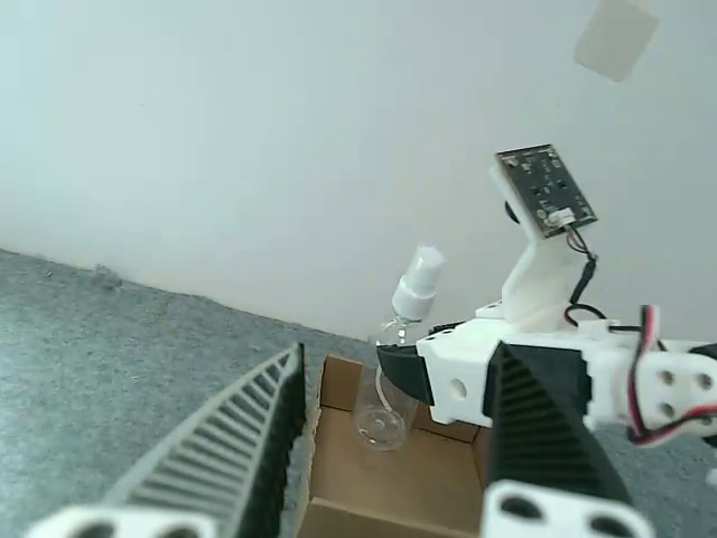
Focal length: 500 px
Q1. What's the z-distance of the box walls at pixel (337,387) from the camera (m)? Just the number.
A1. 0.450

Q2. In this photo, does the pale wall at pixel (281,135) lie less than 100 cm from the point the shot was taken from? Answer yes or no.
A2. yes

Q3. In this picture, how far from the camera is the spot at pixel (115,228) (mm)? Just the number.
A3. 532

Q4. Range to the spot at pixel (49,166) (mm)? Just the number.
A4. 505

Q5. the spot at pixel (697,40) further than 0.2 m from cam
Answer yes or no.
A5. yes

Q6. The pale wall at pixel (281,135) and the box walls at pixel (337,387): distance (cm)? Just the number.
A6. 24.5

